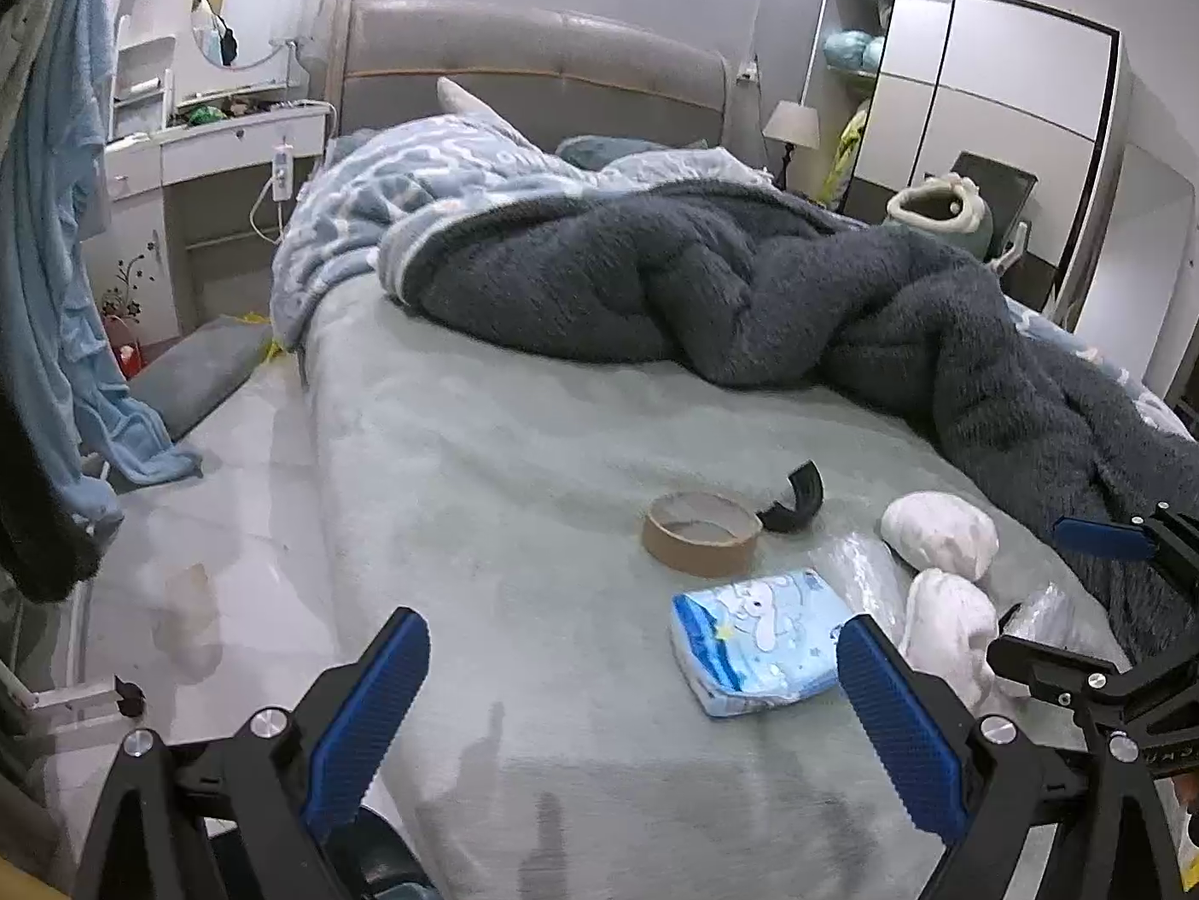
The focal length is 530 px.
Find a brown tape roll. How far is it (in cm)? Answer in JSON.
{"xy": [701, 532], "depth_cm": 24.3}
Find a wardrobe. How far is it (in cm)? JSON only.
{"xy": [976, 101], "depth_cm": 140.2}
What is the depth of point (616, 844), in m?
0.144
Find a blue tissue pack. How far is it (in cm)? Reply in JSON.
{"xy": [759, 643], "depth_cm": 19.9}
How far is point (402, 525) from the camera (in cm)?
26.0
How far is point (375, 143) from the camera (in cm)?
82.1
